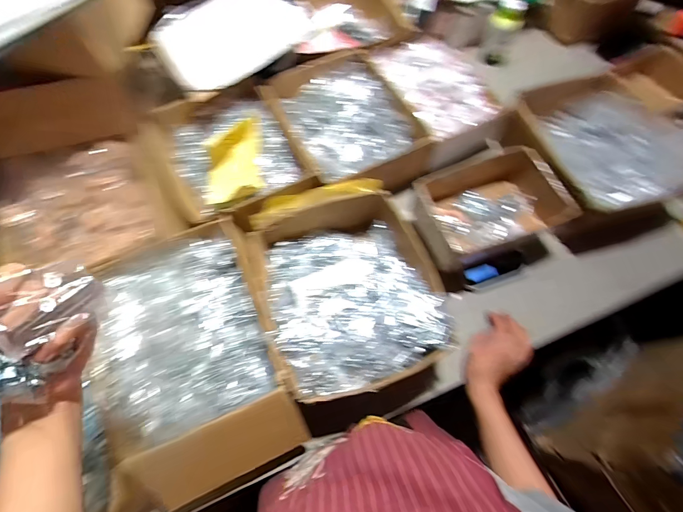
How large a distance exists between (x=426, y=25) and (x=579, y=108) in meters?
0.444

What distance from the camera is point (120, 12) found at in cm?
54.6

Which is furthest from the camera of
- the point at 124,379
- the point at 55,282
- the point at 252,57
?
the point at 252,57

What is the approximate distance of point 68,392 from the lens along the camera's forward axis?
1.019 ft

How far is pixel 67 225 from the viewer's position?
2.042 ft

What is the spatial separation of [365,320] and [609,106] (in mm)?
751

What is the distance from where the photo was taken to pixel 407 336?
51.6 centimetres

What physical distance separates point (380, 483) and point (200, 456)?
311 mm

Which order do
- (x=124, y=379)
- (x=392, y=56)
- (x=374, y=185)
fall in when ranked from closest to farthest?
(x=124, y=379), (x=374, y=185), (x=392, y=56)

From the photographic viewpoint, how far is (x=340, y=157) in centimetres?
74.3

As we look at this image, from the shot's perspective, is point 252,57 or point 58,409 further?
point 252,57

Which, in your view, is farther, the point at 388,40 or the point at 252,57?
the point at 388,40

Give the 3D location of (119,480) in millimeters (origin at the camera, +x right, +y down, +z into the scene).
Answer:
(-295, 298, 441)

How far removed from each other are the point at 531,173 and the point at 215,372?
0.673m

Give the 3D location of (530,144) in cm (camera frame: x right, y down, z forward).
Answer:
(39.1, -23.2, 68.7)

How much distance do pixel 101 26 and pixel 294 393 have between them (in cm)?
64.9

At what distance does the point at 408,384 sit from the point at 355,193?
35.7 cm

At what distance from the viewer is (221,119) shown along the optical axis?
716 millimetres

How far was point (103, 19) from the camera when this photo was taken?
0.523 m

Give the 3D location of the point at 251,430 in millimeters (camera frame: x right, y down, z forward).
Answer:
(-133, 259, 492)

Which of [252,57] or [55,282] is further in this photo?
[252,57]

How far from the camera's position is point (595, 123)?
31.61 inches

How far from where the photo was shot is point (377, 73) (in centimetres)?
73.6
